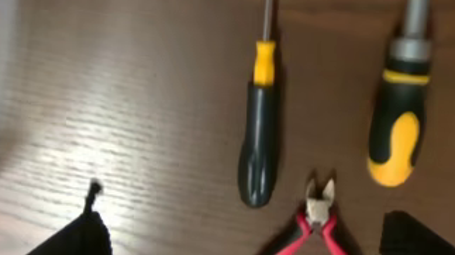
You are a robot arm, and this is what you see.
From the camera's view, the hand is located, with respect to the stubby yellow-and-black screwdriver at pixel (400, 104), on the left.
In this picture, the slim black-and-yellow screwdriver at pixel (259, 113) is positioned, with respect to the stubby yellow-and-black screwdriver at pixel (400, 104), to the left.
